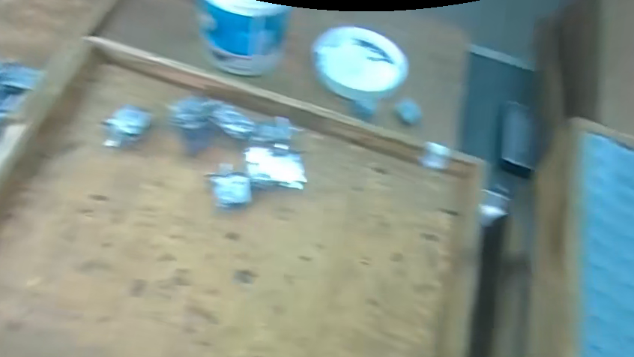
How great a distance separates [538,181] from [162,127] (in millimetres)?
430

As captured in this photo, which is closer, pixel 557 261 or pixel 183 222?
pixel 557 261

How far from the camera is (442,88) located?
0.660 metres

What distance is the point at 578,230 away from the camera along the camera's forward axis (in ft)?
1.333

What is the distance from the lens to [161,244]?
472mm

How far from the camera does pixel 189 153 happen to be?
516 millimetres

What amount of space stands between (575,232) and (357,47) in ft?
1.271

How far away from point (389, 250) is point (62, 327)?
1.102 feet

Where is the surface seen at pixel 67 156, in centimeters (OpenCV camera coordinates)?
(-26.9, -2.4, 48.4)

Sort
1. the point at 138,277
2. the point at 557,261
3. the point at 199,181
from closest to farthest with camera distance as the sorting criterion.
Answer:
the point at 557,261 < the point at 138,277 < the point at 199,181

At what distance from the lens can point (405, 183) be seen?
53.3 centimetres

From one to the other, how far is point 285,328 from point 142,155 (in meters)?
0.246

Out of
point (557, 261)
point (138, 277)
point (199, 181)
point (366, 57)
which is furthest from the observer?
point (366, 57)

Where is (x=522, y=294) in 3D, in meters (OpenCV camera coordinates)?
(0.208, 0.117, 0.454)

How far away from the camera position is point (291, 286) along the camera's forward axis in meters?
0.474

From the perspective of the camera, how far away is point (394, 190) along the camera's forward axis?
529mm

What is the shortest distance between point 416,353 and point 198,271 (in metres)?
0.239

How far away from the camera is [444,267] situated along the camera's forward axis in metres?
0.499

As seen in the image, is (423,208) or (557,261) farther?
(423,208)

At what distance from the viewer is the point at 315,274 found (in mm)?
482

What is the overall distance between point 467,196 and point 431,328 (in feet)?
0.514

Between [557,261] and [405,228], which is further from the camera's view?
[405,228]

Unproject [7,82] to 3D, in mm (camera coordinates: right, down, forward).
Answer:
(-357, -111, 518)
